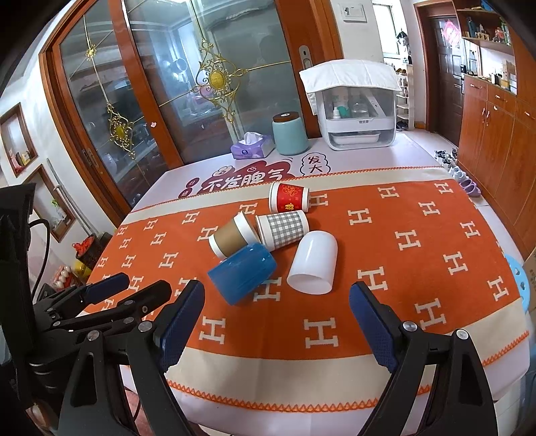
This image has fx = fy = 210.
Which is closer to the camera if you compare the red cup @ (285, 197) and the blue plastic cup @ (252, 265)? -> The nearer one is the blue plastic cup.
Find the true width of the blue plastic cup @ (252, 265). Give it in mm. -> Probably around 68 millimeters.
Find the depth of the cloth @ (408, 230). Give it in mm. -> Its depth is about 354 millimeters.
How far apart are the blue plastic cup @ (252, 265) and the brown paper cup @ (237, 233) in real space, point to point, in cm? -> My estimate is 7.8 centimeters.
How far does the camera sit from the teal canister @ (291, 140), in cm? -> About 65.1 centimeters.
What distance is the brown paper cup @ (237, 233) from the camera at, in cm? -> The camera is 37.8 centimeters from the brown paper cup @ (237, 233).
